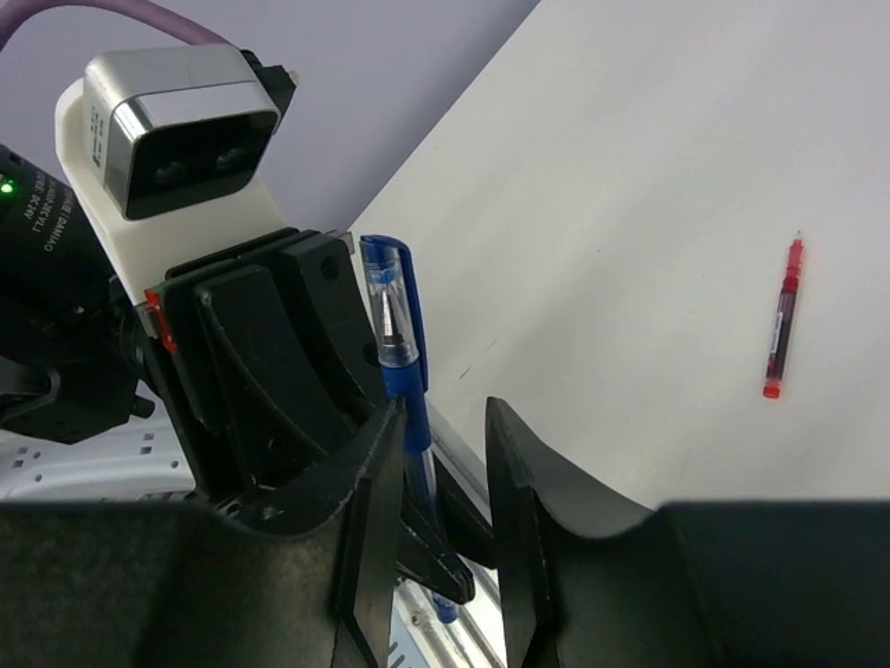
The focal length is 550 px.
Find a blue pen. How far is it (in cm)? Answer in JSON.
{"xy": [394, 298], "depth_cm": 13.2}
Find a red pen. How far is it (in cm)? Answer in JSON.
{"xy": [776, 358], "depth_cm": 35.5}
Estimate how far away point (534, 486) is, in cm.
8.5
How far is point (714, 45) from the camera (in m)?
0.486
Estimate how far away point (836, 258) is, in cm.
36.3
